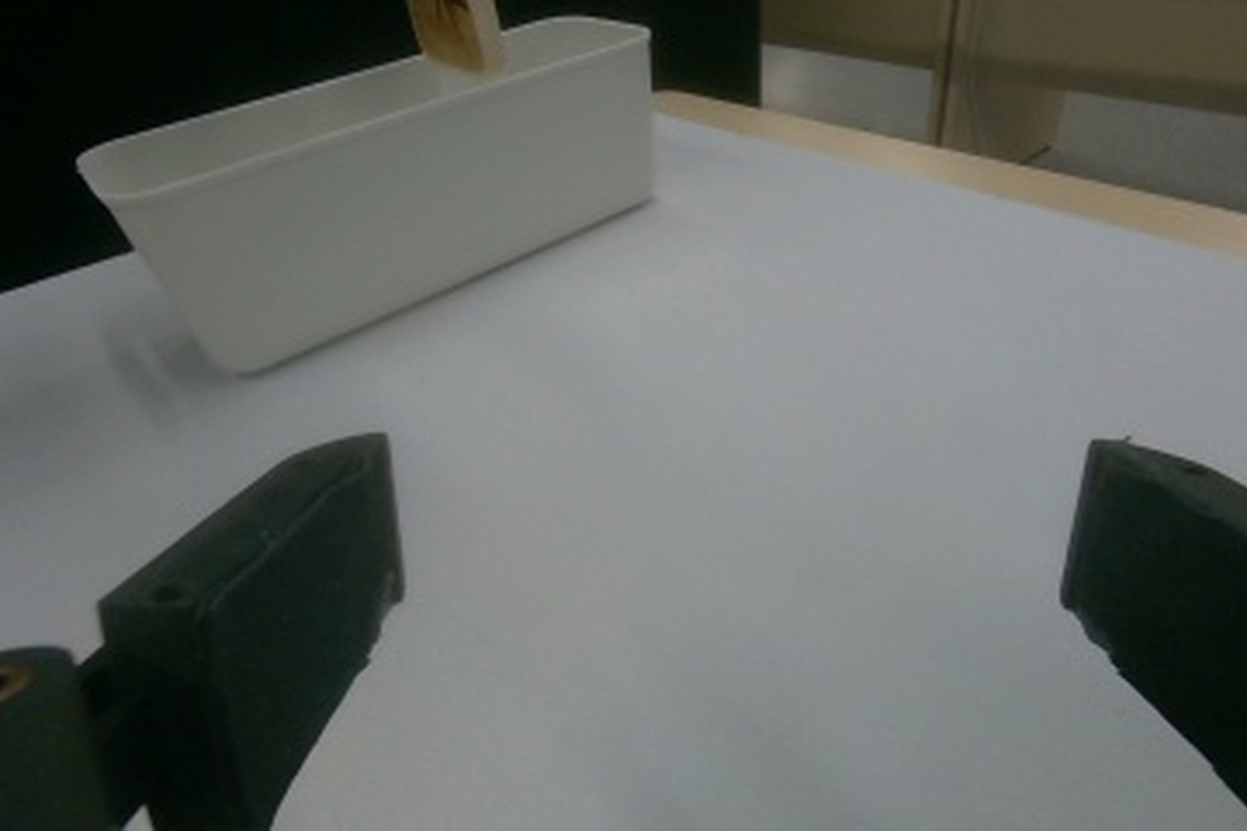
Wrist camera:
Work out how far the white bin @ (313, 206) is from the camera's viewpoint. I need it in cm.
33.5 cm

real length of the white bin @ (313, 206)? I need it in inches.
10.2 in

